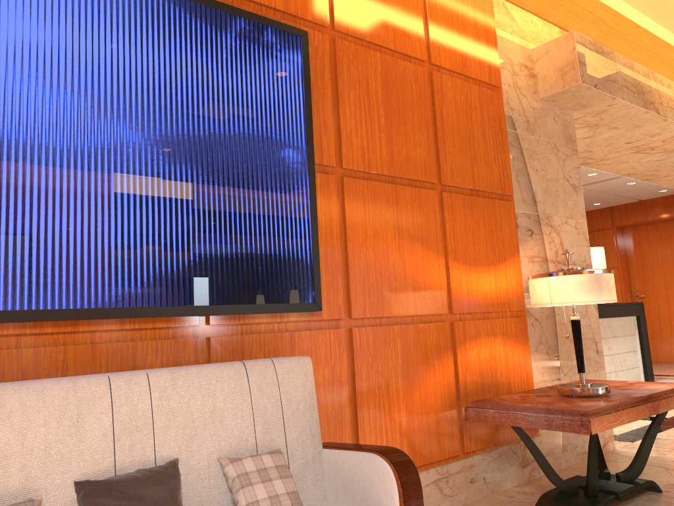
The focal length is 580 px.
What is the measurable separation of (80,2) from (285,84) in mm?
979

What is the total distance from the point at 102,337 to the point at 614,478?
2.93 metres

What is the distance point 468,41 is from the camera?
4057 mm

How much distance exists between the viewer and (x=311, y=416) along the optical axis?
2398 millimetres

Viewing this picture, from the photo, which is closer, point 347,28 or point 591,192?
point 347,28

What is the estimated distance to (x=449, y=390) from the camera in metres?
3.38

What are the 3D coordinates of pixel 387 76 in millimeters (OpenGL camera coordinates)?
(300, 909, -3472)

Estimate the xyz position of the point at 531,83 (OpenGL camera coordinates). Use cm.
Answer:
(153, 115, -459)

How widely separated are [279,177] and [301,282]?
1.68ft

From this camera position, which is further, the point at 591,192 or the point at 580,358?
the point at 591,192

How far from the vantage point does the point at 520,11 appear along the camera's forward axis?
15.3 feet

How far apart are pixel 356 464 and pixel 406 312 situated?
116 cm

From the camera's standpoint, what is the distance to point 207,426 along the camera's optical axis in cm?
211

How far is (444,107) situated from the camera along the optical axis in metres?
3.77

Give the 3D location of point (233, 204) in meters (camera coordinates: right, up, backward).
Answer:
(-0.46, 0.11, -2.61)

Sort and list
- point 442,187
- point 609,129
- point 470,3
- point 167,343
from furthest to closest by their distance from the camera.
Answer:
point 609,129 → point 470,3 → point 442,187 → point 167,343

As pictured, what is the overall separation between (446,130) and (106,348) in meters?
2.45

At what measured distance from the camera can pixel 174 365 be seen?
238cm

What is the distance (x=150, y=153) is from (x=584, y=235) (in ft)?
12.0

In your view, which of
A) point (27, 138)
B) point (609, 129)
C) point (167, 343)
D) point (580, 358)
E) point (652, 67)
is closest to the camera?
point (27, 138)

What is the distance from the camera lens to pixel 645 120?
529 centimetres

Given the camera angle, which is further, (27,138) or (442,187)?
(442,187)

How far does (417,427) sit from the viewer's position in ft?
10.4
